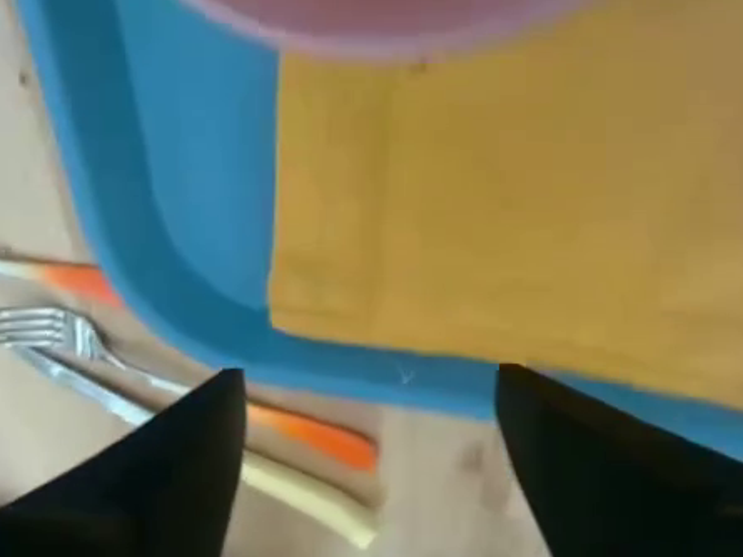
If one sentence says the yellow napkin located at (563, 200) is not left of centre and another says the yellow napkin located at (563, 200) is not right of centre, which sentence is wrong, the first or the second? the second
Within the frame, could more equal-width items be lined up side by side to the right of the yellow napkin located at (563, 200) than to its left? no
